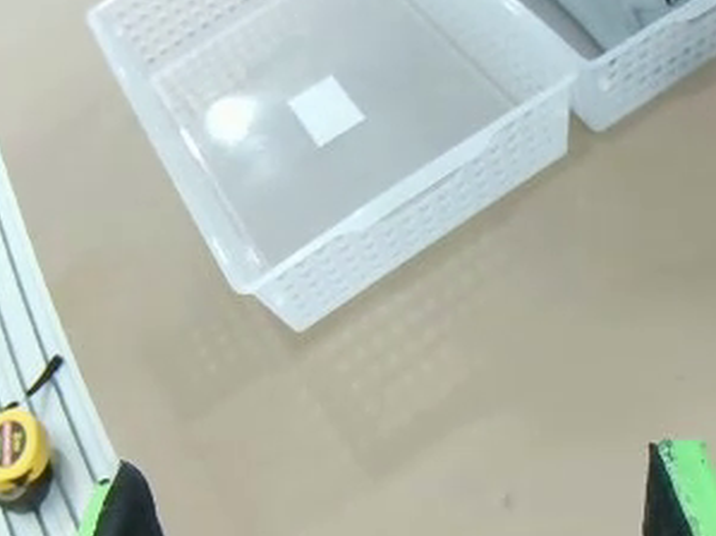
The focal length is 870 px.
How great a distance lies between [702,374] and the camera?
435 millimetres

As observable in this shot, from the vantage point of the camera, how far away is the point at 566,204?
524 mm

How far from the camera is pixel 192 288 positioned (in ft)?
1.942

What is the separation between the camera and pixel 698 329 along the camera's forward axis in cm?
44.9
